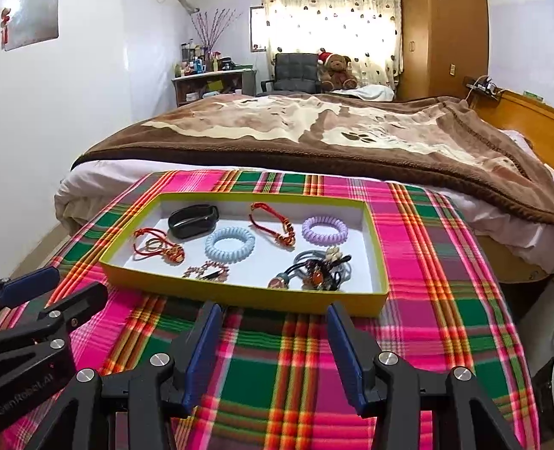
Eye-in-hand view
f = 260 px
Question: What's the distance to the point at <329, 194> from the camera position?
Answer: About 38.8 cm

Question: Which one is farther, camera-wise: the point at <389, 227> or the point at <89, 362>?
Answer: The point at <389, 227>

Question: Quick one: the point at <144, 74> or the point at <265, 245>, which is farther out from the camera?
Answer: The point at <144, 74>

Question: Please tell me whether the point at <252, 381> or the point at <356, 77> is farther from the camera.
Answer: The point at <356, 77>

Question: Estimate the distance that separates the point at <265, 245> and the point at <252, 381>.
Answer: About 15.6 cm

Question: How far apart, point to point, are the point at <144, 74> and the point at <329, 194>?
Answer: About 216.8 cm

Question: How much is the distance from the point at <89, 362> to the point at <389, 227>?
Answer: About 36.7 cm

